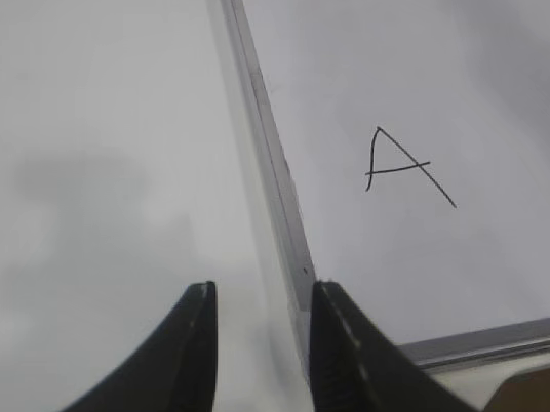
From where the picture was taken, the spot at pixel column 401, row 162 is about 16 inches away.
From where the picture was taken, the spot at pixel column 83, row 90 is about 17 inches away.
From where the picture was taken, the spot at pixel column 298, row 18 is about 19 inches away.
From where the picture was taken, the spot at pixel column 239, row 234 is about 15 inches away.
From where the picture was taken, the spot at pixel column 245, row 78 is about 18 inches away.
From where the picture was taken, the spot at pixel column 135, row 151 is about 16 inches away.
